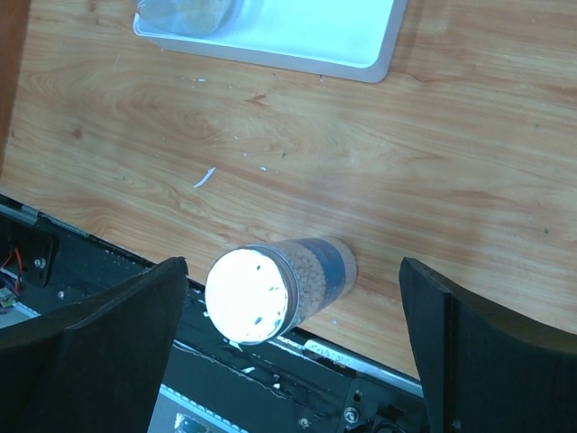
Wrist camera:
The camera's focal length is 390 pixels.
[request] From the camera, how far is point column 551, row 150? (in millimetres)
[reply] 285
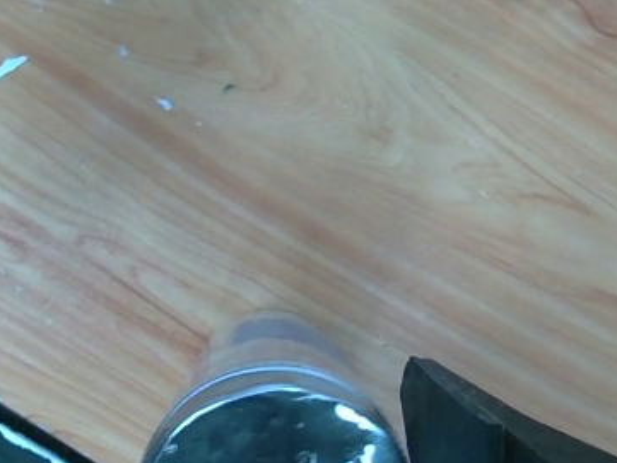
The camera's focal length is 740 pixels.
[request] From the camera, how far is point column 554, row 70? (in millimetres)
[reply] 298
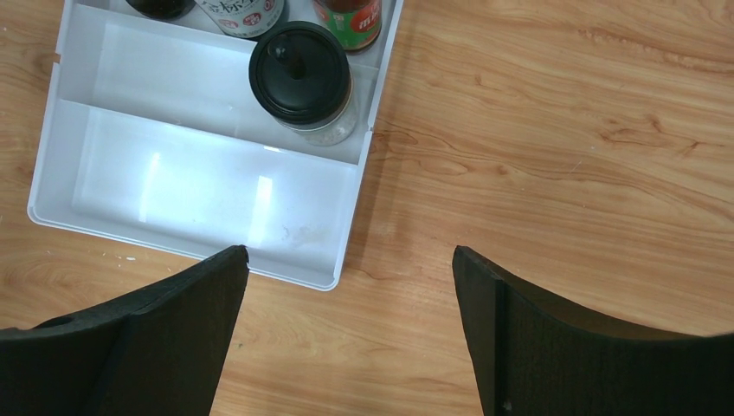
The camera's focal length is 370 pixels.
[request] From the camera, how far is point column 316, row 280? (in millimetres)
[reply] 314
